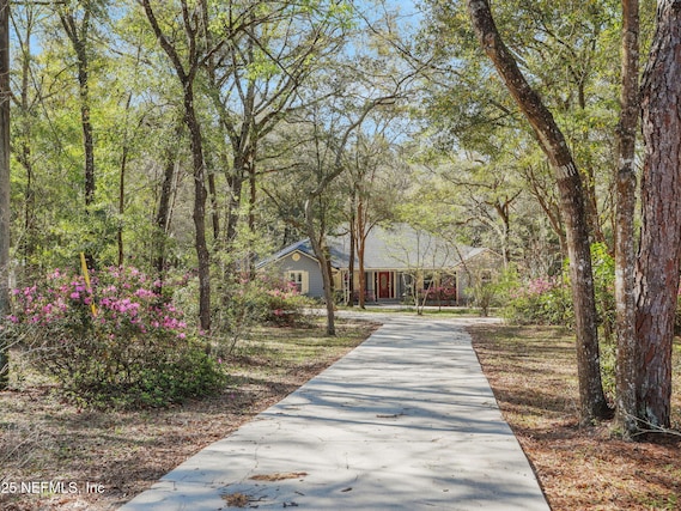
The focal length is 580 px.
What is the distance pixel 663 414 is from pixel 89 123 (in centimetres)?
1257

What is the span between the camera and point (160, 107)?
1127 cm

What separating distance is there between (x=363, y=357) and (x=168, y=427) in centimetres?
599

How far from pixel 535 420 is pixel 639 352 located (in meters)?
1.70

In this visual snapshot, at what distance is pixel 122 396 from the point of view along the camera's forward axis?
253 inches

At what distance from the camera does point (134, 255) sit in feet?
48.5

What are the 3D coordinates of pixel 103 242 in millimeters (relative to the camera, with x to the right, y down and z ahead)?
(-5276, -293, 13071)

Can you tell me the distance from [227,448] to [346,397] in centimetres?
248

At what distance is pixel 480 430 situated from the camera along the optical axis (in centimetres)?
548

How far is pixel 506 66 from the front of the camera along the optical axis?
5.11m

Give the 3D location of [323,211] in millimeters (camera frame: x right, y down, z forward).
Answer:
(-684, -1820, 23885)

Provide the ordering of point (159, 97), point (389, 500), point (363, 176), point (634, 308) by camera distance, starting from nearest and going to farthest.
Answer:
point (389, 500) < point (634, 308) < point (159, 97) < point (363, 176)

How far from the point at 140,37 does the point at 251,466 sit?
8.99 m

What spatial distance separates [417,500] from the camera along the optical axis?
3657 millimetres

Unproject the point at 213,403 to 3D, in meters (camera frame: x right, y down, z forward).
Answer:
(-1.47, 1.72, 6.77)

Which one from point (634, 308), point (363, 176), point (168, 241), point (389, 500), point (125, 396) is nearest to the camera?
point (389, 500)

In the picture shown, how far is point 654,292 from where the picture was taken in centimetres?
451

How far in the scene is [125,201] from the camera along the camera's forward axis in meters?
15.9

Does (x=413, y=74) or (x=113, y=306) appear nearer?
(x=113, y=306)

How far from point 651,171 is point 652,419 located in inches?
78.1

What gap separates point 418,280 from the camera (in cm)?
2547

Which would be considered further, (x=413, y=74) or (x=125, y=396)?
(x=413, y=74)
